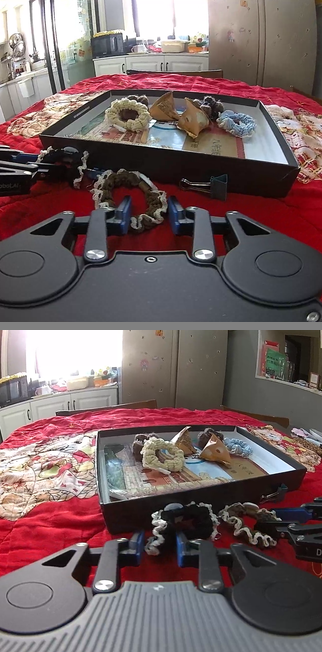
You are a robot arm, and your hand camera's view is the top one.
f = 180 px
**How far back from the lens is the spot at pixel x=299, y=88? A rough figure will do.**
1.07 m.

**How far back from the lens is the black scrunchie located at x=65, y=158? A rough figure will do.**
0.19 m.

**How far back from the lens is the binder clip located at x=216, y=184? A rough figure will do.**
0.17 m.

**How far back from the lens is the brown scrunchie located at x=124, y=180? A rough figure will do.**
0.18 m.

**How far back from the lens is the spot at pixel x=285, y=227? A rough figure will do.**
0.14 m.

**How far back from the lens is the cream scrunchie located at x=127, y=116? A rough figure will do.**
0.29 m.

